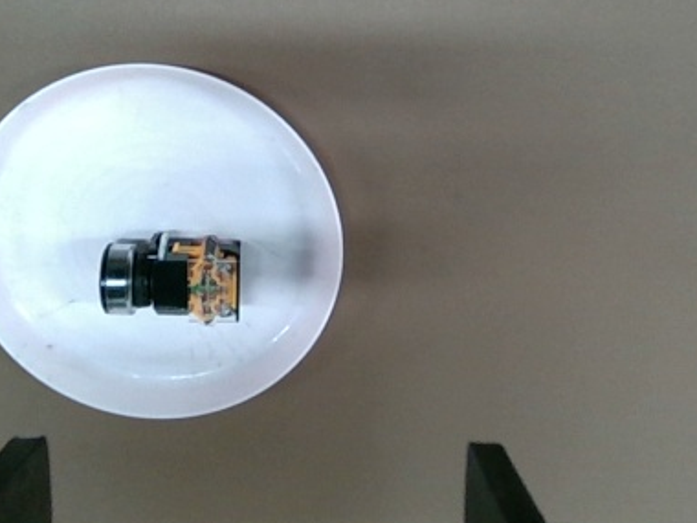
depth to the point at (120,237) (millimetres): 353
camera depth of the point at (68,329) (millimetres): 369
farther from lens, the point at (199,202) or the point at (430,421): point at (430,421)
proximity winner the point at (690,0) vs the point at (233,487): point at (690,0)
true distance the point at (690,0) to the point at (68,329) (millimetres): 347
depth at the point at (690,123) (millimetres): 352
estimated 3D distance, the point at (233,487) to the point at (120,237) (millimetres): 162
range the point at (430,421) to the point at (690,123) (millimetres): 207
